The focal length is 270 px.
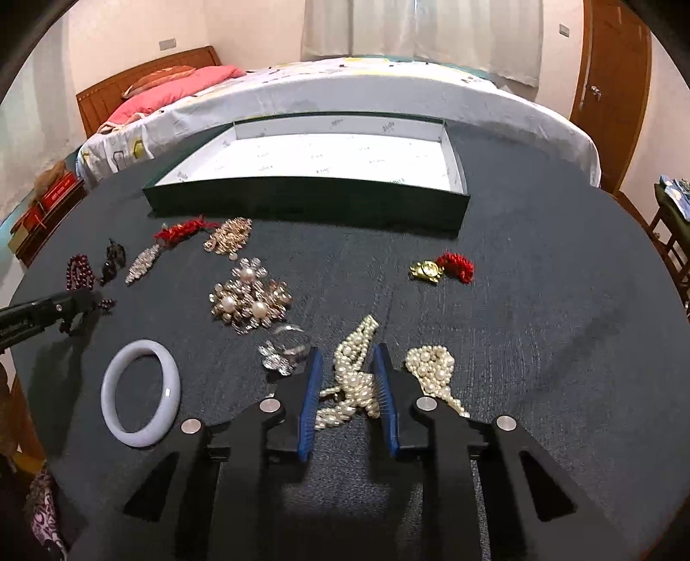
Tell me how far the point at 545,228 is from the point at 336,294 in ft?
0.688

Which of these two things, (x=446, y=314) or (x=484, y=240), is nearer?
(x=446, y=314)

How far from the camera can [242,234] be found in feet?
0.641

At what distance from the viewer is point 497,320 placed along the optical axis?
0.459ft

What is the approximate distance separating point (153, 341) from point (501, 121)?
25.25 inches

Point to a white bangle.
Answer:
[107, 397]

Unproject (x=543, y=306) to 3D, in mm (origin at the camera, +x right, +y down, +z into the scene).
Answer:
(132, 12, 144)

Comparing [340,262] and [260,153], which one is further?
[260,153]

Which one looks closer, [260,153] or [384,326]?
[384,326]

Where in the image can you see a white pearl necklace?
(358, 376)

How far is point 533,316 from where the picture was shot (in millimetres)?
139

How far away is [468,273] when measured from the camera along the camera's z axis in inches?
6.15

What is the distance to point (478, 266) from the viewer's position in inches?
6.61

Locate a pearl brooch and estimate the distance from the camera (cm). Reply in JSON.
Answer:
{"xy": [250, 302], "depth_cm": 14.3}

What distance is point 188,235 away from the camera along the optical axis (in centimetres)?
20.4

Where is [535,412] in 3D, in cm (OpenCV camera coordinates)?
(9.8, 6.5, 10.2)

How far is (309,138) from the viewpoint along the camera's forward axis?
0.326 metres

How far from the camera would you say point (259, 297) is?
14.4cm

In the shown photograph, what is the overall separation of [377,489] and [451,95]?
606 millimetres

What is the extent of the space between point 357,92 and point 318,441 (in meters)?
0.595

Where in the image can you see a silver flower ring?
[285, 350]

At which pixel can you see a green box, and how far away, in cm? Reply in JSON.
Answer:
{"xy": [302, 203], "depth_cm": 20.1}

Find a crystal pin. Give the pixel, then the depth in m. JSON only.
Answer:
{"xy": [143, 263], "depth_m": 0.178}
